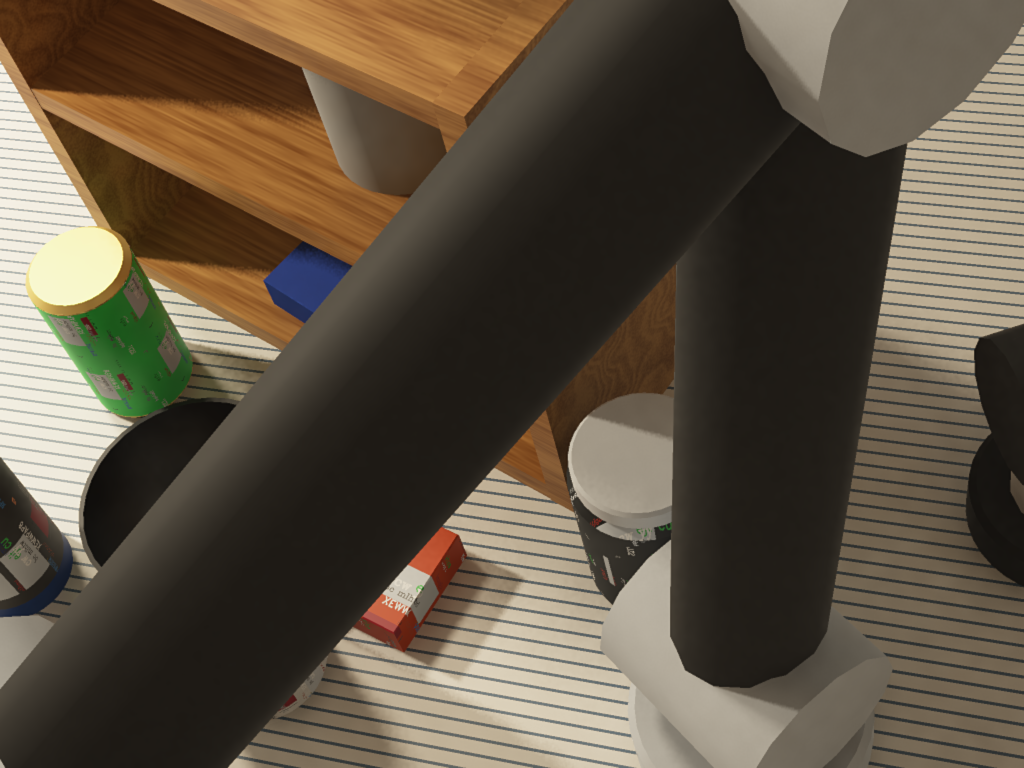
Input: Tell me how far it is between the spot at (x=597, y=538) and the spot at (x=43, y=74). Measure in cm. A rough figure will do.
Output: 44 cm.
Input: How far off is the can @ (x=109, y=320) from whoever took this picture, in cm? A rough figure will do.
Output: 100 cm.
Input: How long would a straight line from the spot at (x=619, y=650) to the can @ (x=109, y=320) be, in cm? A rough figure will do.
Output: 38 cm.
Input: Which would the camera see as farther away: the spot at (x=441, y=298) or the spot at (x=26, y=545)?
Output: The spot at (x=26, y=545).
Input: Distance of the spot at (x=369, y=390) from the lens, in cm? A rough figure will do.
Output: 49 cm.
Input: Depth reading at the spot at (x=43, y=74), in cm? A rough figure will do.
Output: 101 cm.
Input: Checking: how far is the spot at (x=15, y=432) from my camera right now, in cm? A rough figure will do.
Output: 110 cm.
